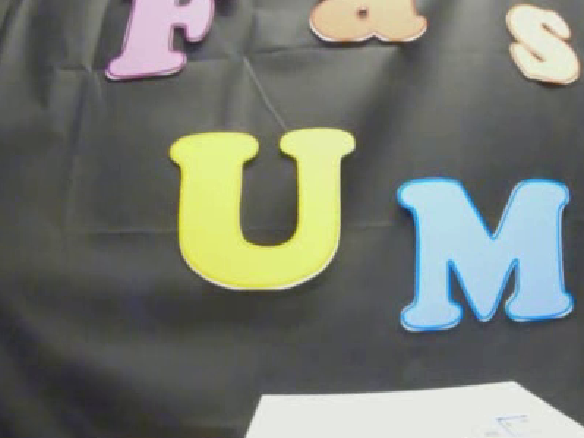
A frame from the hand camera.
Taking 40 cm as the threshold, is the spot at pixel (568, 66) beyond it from the camera? True or false? Answer: true
How far away from the viewer does the spot at pixel (517, 16) sit in cm? Answer: about 93.7 cm
The spot at pixel (123, 397) — depth in cm? Answer: about 78.1 cm
How far from the camera would you say the spot at pixel (327, 186) is in cm? Answer: about 87.8 cm
Estimate how far from the lens the spot at pixel (533, 179) is. Measure in cm. Answer: about 86.5 cm
Estimate the distance from the camera to the spot at pixel (242, 116). Measure in cm. Answer: about 92.2 cm
